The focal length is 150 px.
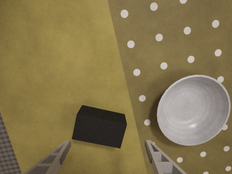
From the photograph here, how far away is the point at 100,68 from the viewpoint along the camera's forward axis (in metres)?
0.263

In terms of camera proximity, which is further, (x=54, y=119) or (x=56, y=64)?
(x=54, y=119)

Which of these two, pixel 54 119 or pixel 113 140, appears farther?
pixel 54 119

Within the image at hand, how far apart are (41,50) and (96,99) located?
0.124m

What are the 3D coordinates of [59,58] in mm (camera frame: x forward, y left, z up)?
(257, 97, 49)

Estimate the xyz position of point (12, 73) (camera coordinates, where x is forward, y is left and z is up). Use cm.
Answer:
(26.0, 17.8, 2.4)

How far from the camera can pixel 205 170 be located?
314 millimetres

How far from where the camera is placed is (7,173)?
1266mm

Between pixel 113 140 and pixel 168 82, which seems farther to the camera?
pixel 168 82

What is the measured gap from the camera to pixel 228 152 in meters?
0.306

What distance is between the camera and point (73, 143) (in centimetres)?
29.1

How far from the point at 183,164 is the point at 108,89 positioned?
22.1 cm

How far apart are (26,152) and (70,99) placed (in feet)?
0.455

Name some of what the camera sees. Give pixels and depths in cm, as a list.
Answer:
- block [100,127]: 23.7 cm
- bowl [193,110]: 27.9 cm

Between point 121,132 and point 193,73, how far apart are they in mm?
168

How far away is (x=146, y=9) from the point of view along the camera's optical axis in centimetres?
24.4

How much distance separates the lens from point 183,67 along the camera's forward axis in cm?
26.6

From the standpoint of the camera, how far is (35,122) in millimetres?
280
